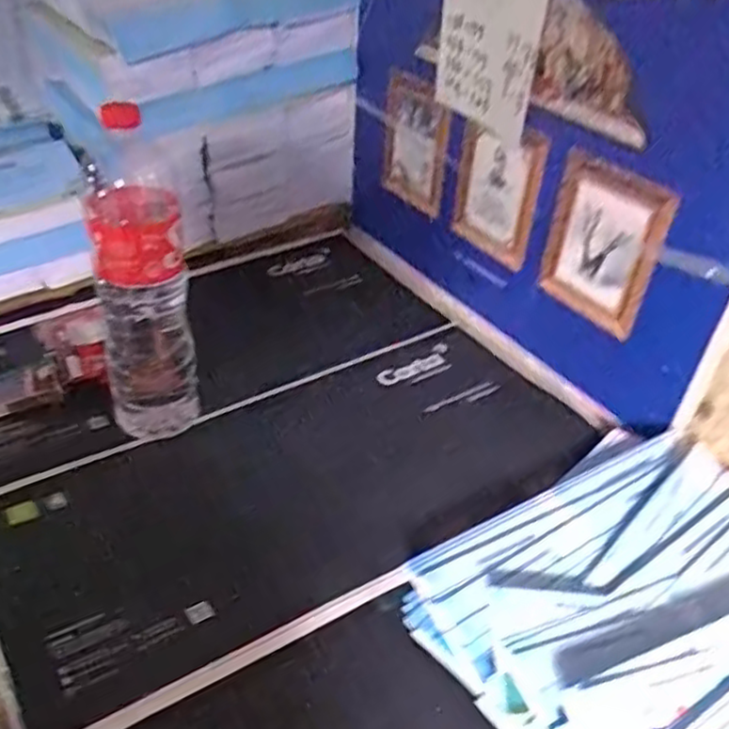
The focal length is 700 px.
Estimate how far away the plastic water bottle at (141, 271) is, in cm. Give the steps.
Opposite edges: (117, 102), (166, 438)
Actual span ≈ 31.6 cm
Apparent span = √((166 - 117)² + (438 - 102)²) = 340 px
Distance from the camera = focal length · actual span / apparent span = 700 · 31.6 / 340 = 65.1 cm
